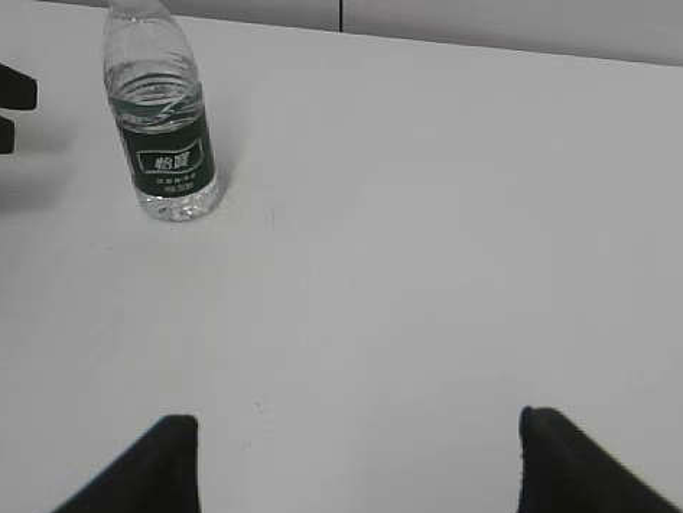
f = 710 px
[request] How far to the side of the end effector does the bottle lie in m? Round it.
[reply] left 0.12
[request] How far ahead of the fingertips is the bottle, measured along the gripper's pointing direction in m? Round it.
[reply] 0.34
